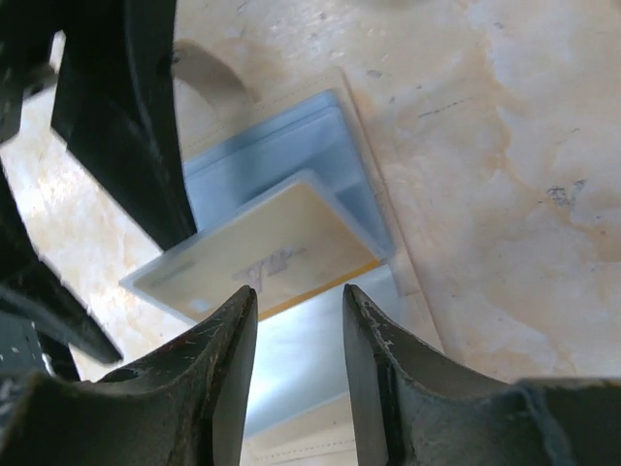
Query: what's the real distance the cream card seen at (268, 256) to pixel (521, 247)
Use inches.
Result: Approximately 3.8in.
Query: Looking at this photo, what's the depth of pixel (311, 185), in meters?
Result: Approximately 0.140m.
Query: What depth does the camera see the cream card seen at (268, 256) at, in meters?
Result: Approximately 0.160m.
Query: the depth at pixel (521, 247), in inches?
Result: Approximately 6.3in.
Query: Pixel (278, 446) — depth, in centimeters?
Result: Approximately 20.3cm.
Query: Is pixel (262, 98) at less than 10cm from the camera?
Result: No.
